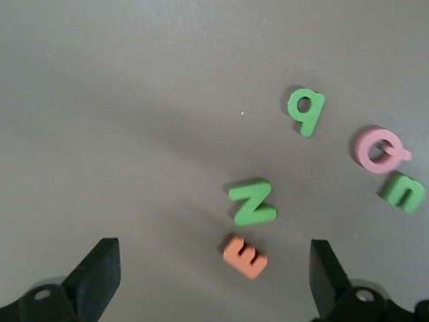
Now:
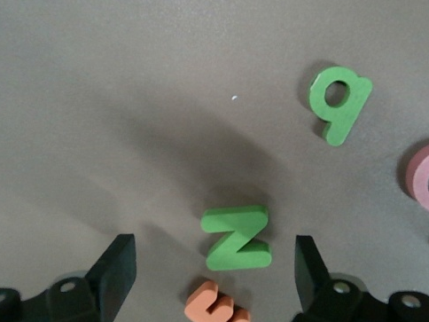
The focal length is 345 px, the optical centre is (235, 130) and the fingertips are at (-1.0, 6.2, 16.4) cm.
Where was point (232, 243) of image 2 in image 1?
[249, 206]
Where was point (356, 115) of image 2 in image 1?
[317, 116]
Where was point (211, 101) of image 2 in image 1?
[227, 117]
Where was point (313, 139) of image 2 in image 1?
[294, 134]
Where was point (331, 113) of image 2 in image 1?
[302, 116]
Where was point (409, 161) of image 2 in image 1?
[354, 142]
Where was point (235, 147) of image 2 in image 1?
[245, 144]
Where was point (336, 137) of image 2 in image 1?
[307, 131]
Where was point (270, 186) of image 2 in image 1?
[270, 166]
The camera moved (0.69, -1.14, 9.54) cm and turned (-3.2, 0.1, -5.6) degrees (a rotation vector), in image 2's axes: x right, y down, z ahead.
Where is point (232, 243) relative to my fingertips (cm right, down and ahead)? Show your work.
Same point in image 1: (249, 206)
Lens distortion: small
Without the rotation = (249, 206) rotated by (3.2, -0.1, 5.6) degrees = (242, 187)
Shift in y = 187 - 243 = -56 px
Pixels from centre = 187 - 130 = 57 px
Depth = (focal length * move down - pixels from centre * move ahead) / shift = (345 * (-1.14) - 57 * 9.54) / (-56) = (-393.3 - 543.78) / (-56) = -937.08 / (-56) = 16.7 cm
Right of the camera = (x - centre x) * depth / focal length = (232 - 235) * 16.7 / 345 = -0.1 cm
Down from the camera = (y - centre y) * depth / focal length = (243 - 130) * 16.7 / 345 = 5.5 cm
From the fingertips = (right, down, depth) - fingertips = (-0.1, 5.5, 16.7) - (-1.0, 6.2, 16.4) = (0.9, -0.7, 0.3) cm
If I closed now, would that point be between the fingertips? yes
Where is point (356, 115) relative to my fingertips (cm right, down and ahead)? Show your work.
Same point in image 1: (317, 116)
Lens distortion: small
Without the rotation = (317, 116) rotated by (3.2, -0.1, 5.6) degrees = (319, 105)
Shift in x = 319 - 356 = -37 px
Pixels from centre = 319 - 235 = 84 px
Depth = (focal length * move right - pixels from centre * move ahead) / shift = (345 * 0.69 - 84 * 9.54) / (-37) = (238.05 - 801.36) / (-37) = -563.31 / (-37) = 15.2 cm
Right of the camera = (x - centre x) * depth / focal length = (356 - 235) * 15.2 / 345 = 5.3 cm
Down from the camera = (y - centre y) * depth / focal length = (115 - 130) * 15.2 / 345 = -0.7 cm
From the fingertips = (right, down, depth) - fingertips = (5.3, -0.7, 15.2) - (-1.0, 6.2, 16.4) = (6.3, -6.9, -1.2) cm
If I closed now, would that point be between the fingertips? no
